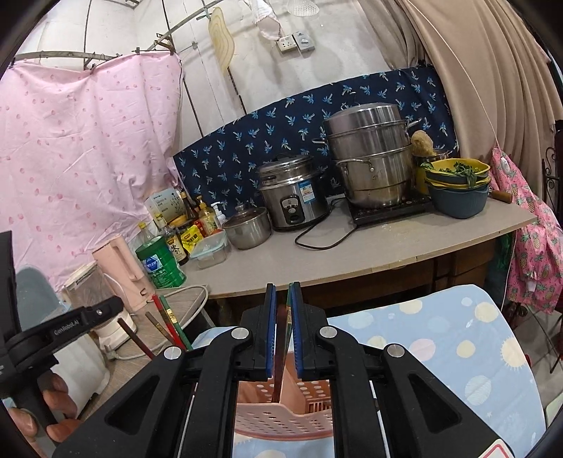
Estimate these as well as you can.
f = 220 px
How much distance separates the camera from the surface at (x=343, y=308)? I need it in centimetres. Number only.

66.8

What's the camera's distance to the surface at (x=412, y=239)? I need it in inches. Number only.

20.1

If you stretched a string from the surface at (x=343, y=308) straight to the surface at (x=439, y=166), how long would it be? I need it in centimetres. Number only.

59.2

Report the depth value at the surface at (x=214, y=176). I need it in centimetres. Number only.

109.7

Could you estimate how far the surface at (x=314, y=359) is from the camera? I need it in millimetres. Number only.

64

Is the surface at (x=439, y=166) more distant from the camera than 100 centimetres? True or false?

false

